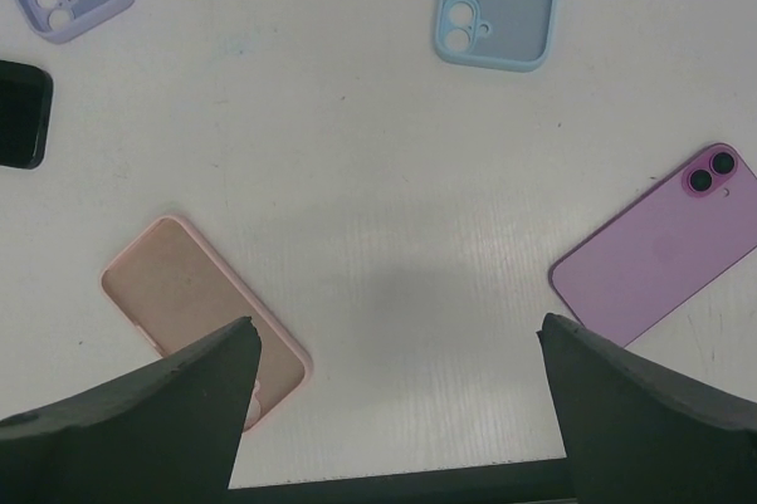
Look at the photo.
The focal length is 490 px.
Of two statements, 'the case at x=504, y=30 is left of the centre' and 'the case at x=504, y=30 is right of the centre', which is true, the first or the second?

the second

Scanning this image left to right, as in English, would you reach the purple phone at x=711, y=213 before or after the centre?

after

